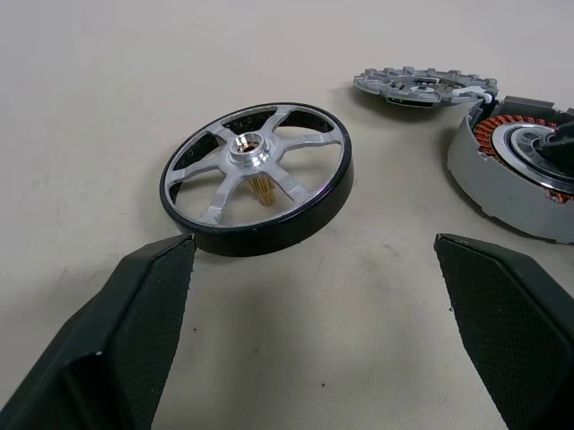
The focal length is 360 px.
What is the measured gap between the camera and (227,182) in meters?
0.150

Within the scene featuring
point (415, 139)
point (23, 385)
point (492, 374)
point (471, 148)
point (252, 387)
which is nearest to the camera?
point (23, 385)

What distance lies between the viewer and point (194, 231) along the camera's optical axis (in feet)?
0.456

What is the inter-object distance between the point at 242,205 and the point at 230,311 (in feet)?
0.179

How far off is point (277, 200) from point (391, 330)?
0.076 m

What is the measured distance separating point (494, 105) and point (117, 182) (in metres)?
0.206

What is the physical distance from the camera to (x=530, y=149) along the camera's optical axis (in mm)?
169

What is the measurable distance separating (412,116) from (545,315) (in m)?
0.175

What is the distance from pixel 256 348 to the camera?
12.0cm

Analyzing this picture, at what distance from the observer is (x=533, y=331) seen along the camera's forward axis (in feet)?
0.205

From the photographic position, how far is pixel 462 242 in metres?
0.089

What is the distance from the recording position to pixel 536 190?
140mm

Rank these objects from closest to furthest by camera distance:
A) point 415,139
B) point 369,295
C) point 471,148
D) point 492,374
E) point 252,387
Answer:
1. point 492,374
2. point 252,387
3. point 369,295
4. point 471,148
5. point 415,139

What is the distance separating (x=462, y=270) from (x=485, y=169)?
0.088 metres

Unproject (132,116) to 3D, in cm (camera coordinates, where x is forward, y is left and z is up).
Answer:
(20.9, 9.1, 5.9)

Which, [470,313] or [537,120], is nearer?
[470,313]

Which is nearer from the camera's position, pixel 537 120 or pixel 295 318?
pixel 295 318

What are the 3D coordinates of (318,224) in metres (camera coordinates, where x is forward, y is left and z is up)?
(0.135, -0.013, -0.003)

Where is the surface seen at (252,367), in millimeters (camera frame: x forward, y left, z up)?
(116, 11, -50)

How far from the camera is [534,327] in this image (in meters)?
0.062

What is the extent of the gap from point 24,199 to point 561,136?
0.848 feet

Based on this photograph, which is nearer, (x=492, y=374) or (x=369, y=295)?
(x=492, y=374)

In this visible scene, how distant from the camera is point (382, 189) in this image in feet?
0.561
